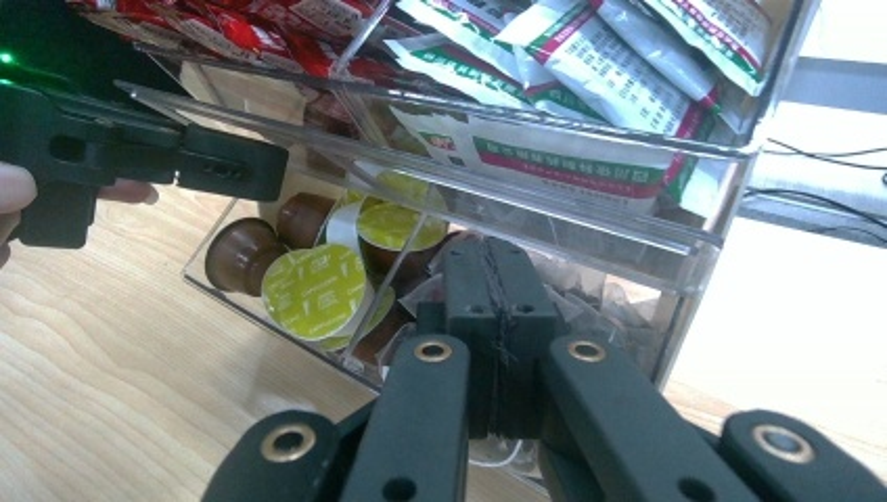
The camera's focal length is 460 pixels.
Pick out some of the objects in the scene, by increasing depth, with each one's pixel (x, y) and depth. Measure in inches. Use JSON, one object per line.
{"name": "white and green packet", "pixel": [567, 38], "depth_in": 5.4}
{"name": "white and green packet", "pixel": [551, 162], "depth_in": 5.5}
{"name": "white and green packet", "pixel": [733, 34], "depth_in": 5.6}
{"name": "white and green packet", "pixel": [657, 44], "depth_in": 5.6}
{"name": "white and green packet", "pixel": [540, 86], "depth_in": 5.7}
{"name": "red snack packet", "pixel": [226, 34], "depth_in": 6.2}
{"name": "white and green packet", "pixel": [436, 132], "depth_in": 6.2}
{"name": "red snack packet", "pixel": [316, 57], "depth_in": 6.4}
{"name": "white and green packet", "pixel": [431, 55], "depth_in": 6.7}
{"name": "brown coffee capsule", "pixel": [383, 231], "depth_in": 10.4}
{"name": "brown coffee capsule", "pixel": [239, 256], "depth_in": 10.9}
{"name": "brown coffee capsule", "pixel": [302, 218], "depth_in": 11.7}

